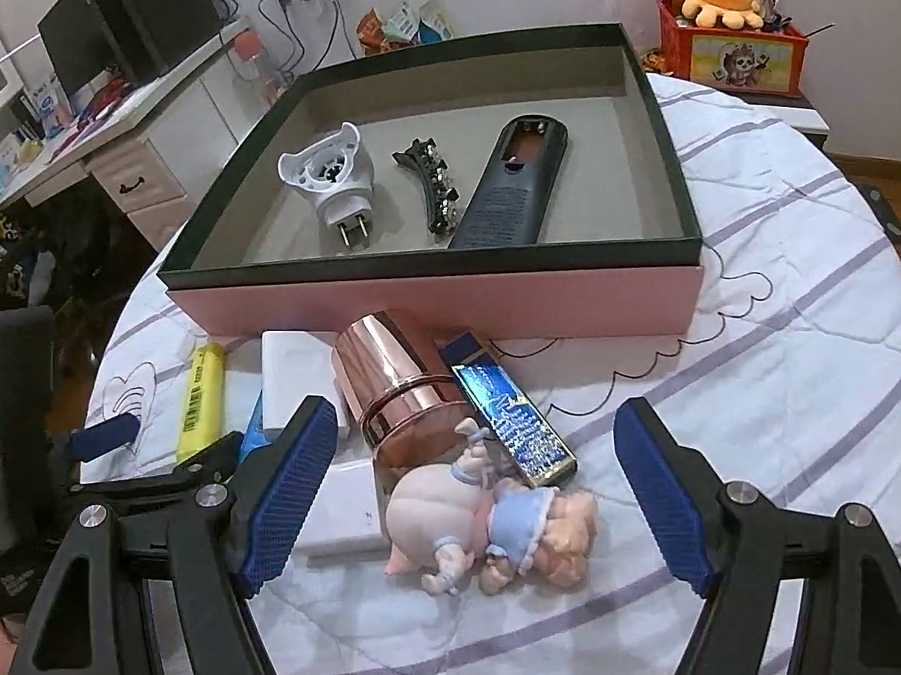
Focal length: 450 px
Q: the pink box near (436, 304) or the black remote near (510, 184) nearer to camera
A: the pink box
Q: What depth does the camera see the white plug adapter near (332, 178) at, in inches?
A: 10.8 inches
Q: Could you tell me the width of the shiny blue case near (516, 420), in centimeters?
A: 1.9 centimeters
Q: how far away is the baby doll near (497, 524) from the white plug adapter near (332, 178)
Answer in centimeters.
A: 22.4 centimeters
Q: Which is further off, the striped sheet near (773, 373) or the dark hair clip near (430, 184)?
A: the dark hair clip
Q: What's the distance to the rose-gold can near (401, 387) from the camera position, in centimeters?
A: 16.5 centimeters
